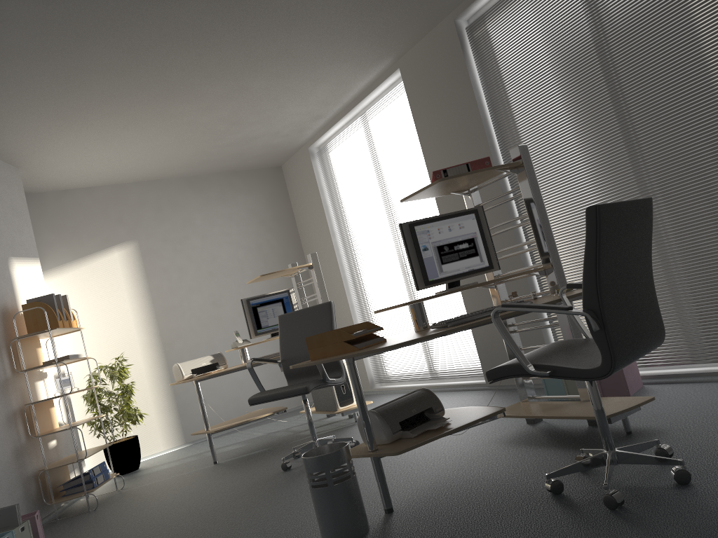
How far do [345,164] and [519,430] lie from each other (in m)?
3.94

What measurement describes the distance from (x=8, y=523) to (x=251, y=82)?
3610mm

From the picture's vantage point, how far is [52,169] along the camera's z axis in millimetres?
5975

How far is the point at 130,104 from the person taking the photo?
4997 mm

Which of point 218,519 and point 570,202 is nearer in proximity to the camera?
point 218,519

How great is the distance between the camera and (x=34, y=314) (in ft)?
15.9

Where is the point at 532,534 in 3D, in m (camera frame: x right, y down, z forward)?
(0.60, 0.92, 2.16)

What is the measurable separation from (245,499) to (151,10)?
2999mm

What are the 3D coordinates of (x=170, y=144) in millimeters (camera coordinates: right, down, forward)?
(-1863, -1227, 6130)

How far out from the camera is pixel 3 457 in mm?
4309

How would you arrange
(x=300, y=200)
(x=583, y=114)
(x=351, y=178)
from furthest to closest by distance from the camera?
(x=300, y=200)
(x=351, y=178)
(x=583, y=114)

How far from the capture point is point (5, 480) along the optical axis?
14.0 feet

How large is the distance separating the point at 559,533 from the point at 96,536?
2.89 meters

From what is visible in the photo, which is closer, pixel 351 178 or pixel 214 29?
pixel 214 29

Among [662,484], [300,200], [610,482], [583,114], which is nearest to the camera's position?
[662,484]

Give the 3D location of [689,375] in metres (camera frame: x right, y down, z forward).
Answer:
(1.98, 0.64, 3.72)

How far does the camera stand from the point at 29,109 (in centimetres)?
462

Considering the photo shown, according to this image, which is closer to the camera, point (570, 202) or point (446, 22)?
point (570, 202)

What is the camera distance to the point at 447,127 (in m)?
5.14

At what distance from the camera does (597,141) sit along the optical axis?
404 centimetres

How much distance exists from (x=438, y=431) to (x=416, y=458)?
85 cm

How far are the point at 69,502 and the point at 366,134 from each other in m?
4.24

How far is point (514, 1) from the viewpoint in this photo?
14.4 ft
